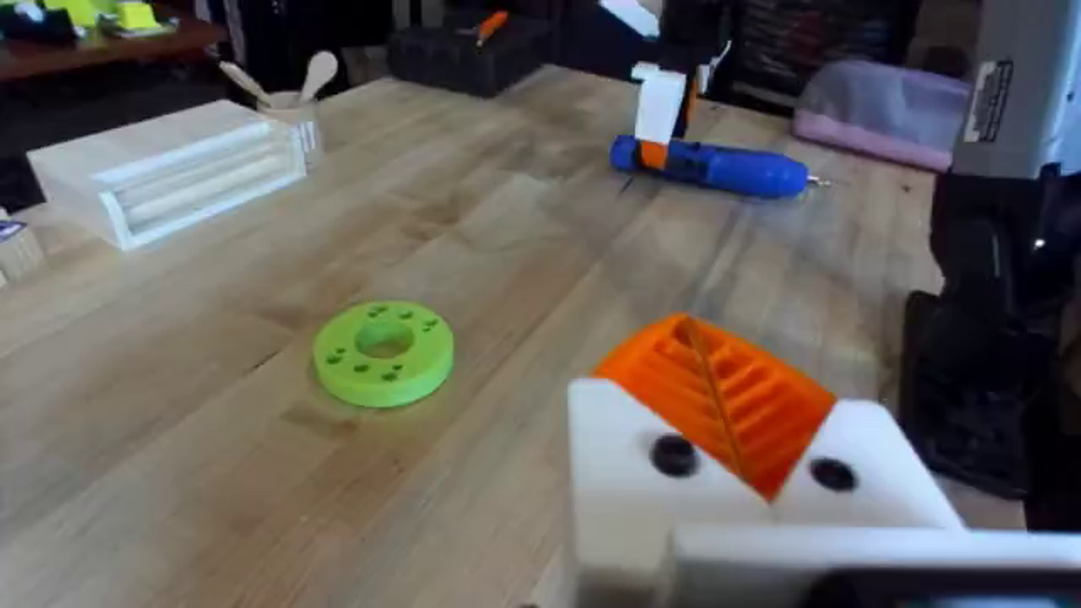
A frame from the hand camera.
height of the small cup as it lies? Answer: ~0.057 m
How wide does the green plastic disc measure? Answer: ~0.087 m
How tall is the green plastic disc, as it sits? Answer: ~0.021 m
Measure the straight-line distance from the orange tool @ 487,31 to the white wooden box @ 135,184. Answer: ~0.510 m
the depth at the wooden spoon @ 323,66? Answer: ~0.616 m
